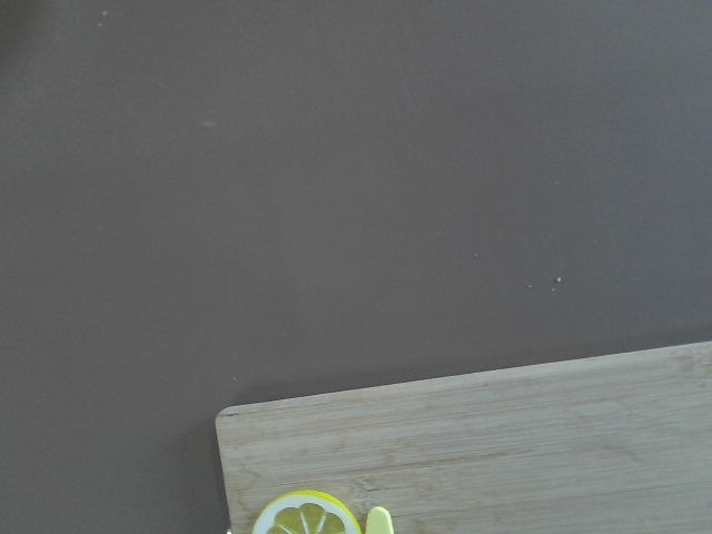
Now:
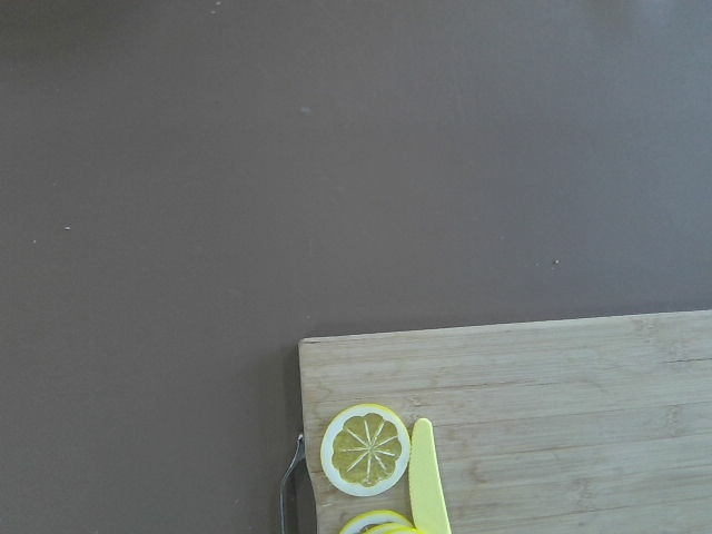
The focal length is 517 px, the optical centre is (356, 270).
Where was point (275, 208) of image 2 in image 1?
[186, 251]
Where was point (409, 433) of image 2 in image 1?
[362, 527]
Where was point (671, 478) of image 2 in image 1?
out of view
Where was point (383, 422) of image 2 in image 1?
[324, 514]
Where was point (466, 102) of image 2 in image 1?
[413, 85]
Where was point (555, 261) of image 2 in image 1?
[557, 280]
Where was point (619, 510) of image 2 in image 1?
out of view
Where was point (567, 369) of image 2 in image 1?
[580, 432]
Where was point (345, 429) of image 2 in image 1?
[277, 525]
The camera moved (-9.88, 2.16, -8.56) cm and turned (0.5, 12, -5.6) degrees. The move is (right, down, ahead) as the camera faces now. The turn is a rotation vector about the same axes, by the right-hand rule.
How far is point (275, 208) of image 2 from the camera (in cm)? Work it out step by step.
In image 1: (186, 251)
Lens distortion: small
With the camera's turn undone = (186, 251) rotated by (-0.5, -12, 5.6) degrees = (58, 230)
Shift in x = 58 − 275 = -217 px
Pixels from centre = 58 − 356 = -298 px
Depth = (focal length × move right − pixels from centre × move ahead) ÷ shift = (517 × (-9.88) − (-298) × (-8.56)) ÷ (-217) = (-5107.96 − 2550.88) ÷ (-217) = -7658.84 ÷ (-217) = 35.3 cm
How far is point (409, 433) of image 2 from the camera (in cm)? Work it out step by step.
In image 1: (362, 527)
Lens distortion: small
With the camera's turn undone = (362, 527) rotated by (-0.5, -12, 5.6) degrees = (226, 533)
Shift in x = 226 − 409 = -183 px
Pixels from centre = 226 − 356 = -130 px
Depth = (focal length × move right − pixels from centre × move ahead) ÷ shift = (517 × (-9.88) − (-130) × (-8.56)) ÷ (-183) = (-5107.96 − 1112.8) ÷ (-183) = -6220.76 ÷ (-183) = 34.0 cm
